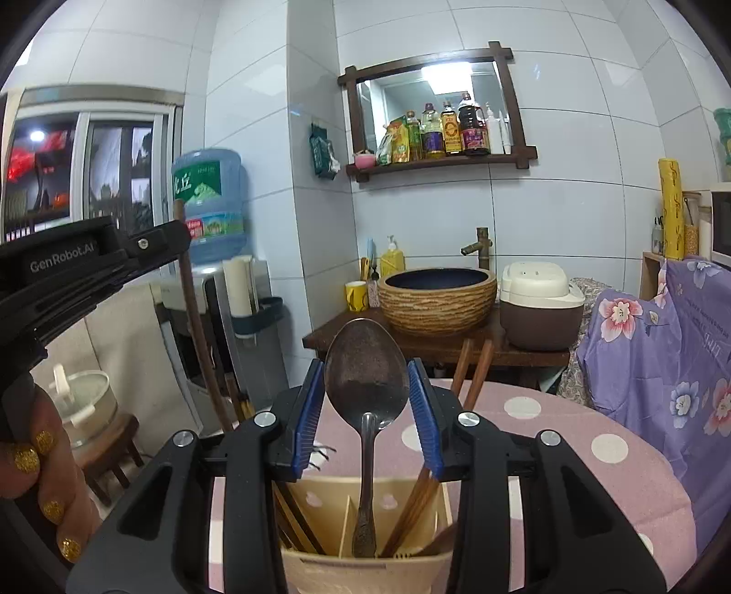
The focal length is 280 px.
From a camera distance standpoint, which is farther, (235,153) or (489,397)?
(235,153)

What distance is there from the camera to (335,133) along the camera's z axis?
1036 millimetres

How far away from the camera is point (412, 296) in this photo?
0.739 metres

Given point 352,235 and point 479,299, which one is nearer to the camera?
point 479,299

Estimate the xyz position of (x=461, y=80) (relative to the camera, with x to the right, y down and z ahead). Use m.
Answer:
(0.390, -0.881, 0.856)

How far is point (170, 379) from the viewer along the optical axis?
87.0 centimetres

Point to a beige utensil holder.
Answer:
(366, 576)

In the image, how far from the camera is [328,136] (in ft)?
3.266

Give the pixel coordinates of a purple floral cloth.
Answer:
[663, 343]

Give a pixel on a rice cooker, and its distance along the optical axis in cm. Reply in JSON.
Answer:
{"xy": [539, 302], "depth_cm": 54.5}

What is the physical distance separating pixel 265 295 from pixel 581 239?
3.995 ft

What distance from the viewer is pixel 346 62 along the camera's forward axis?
3.306 ft

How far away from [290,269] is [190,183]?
451 millimetres

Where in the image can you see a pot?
(87,402)

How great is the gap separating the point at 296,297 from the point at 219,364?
348mm

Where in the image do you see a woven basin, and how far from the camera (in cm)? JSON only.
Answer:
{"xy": [439, 297], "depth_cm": 71.0}

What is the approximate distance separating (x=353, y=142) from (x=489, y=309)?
87.9 centimetres

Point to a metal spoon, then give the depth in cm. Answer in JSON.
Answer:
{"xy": [366, 361], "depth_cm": 11.8}

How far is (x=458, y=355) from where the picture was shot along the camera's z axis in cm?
68.3

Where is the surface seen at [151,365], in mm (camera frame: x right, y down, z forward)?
(-799, 263, 798)

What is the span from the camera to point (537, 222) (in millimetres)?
905

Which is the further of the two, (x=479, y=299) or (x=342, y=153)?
(x=342, y=153)

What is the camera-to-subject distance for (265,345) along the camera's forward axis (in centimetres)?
95.8
